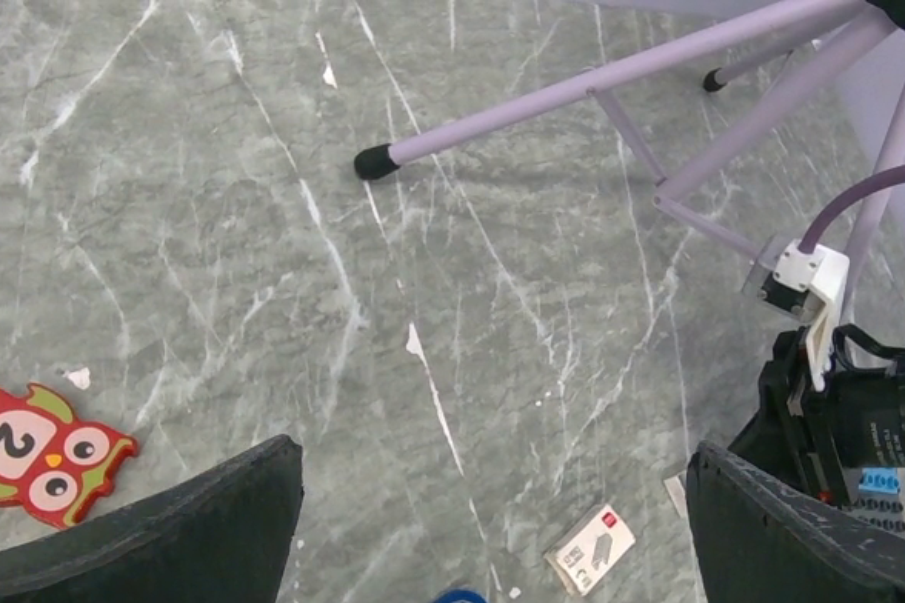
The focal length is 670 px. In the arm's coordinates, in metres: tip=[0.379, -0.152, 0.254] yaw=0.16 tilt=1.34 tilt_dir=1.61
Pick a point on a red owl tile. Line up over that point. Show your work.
Red owl tile: pixel (34, 457)
Spot straight below the gripper: (299, 571)
Offset right in the picture: about -0.124 m
Offset up in the picture: about 0.037 m
Picture right, in the arm's axes = (cos(yaw), sin(yaw)) = (cos(0.16), sin(0.16)) = (0.987, 0.159)
Picture up, in the arm's axes = (-sin(yaw), cos(yaw)) = (-0.159, 0.987)
Move = offset right * picture right + offset up * picture up = -0.124 * (0.987, 0.159) + 0.037 * (-0.159, 0.987) = (-0.128, 0.017) m
Target = tip + move = (0.379, -0.152) + (-0.128, 0.017) = (0.251, -0.135) m
Distance to move = sqrt((-0.128)^2 + 0.017^2) = 0.129 m
Lined up to begin with (within 0.02 m)? 0.129 >= 0.02, so no
